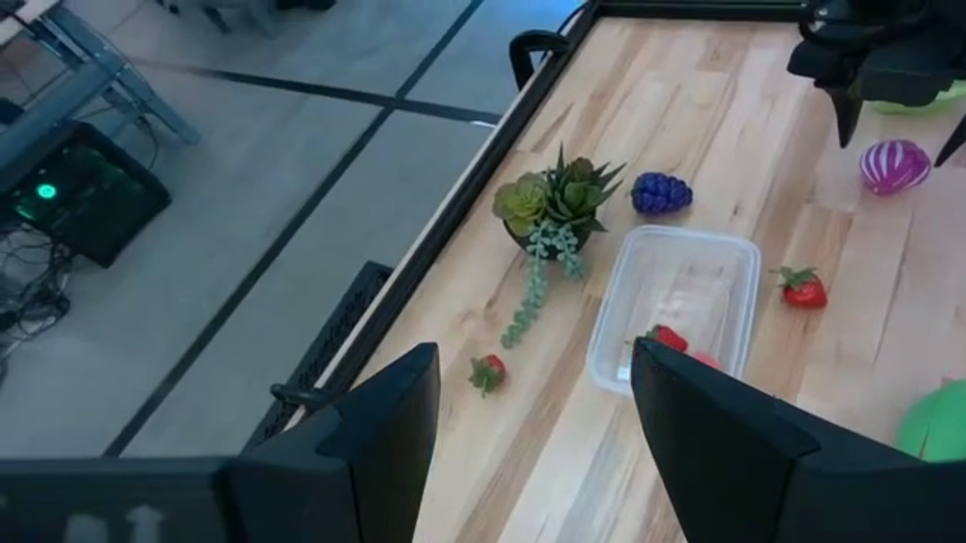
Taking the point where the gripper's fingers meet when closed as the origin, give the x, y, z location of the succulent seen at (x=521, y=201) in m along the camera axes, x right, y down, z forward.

(0.025, -0.098, 0.402)

